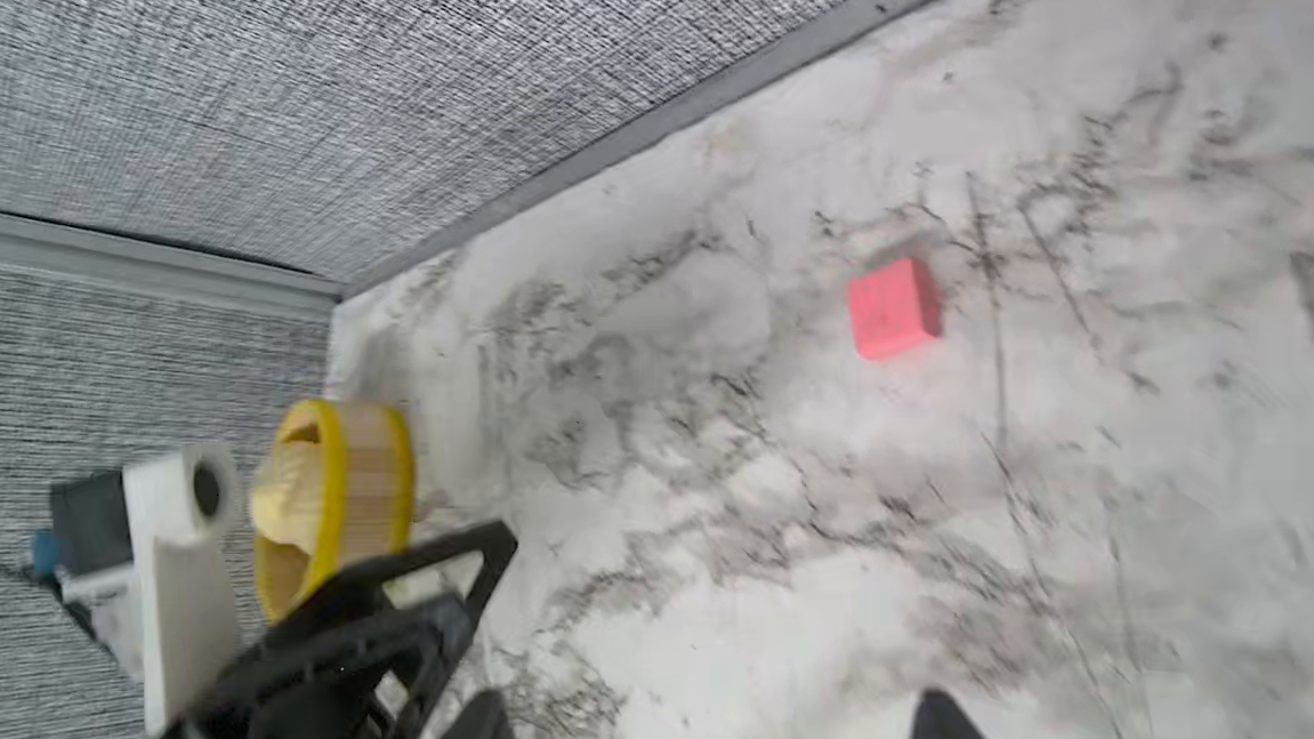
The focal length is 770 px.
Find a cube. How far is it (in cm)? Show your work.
Location: (893, 310)
Opposite edges: (853, 324), (935, 292)
Size in the image = √((935 - 853)² + (324 - 292)²) = 88 px
True size ≈ 3.3 cm
Depth = focal length × true size / size in the image = 770 × 3.3 / 88 = 28.9 cm
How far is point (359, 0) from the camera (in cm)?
41.0
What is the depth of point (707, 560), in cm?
36.0
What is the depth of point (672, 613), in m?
0.369
